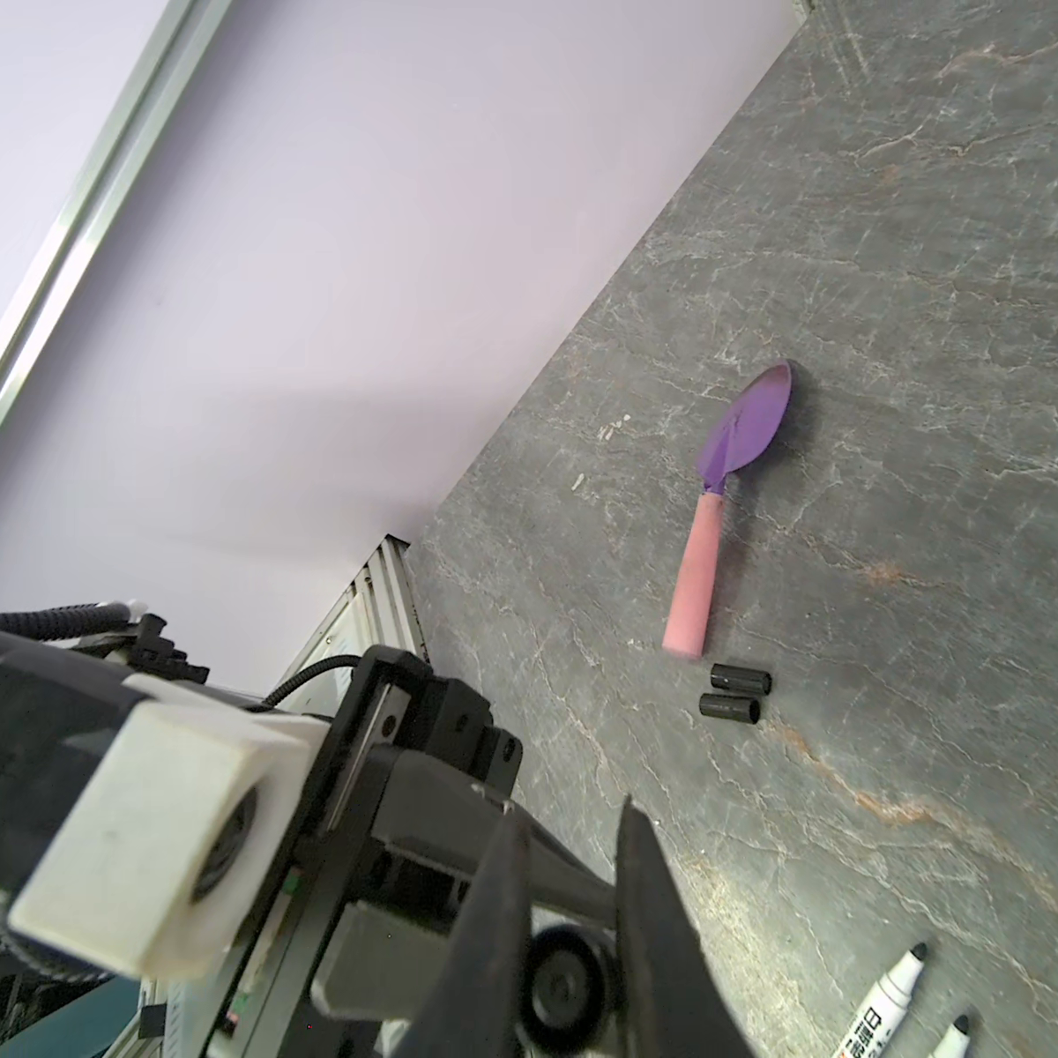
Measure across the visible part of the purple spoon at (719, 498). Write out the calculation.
Physical size ≈ 19.4 cm
Opposite edges: (667, 649), (763, 372)
Apparent size = √((763 − 667)² + (649 − 372)²) = 293 px
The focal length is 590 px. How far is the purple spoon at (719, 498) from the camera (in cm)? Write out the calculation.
Depth = focal length × physical size ÷ apparent size = 590 × 19.4 ÷ 293 = 39.1 cm
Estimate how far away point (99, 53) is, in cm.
41.8
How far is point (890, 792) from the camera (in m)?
0.286
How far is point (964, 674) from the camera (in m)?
0.284
